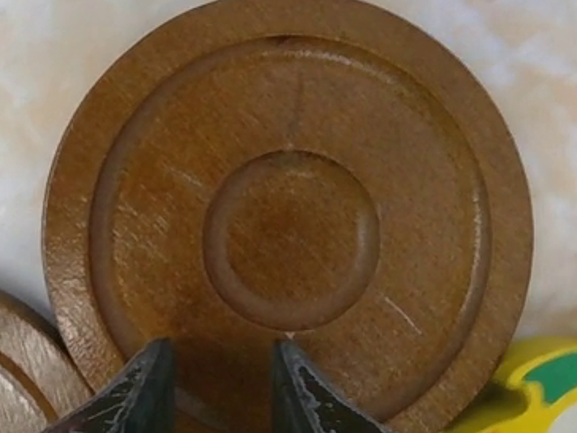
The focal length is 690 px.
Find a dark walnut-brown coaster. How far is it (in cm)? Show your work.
Position in the image: (286, 189)
Opposite edges: (49, 289), (522, 171)
Span in pixels = sqrt((522 - 49)^2 + (289 - 171)^2) = 487 px
Real span ≈ 11.1 cm
Distance = focal length * real span / span in pixels = 690 * 11.1 / 487 = 15.7 cm
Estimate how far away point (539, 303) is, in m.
0.167
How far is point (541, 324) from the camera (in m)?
0.168
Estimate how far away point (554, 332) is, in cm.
16.8
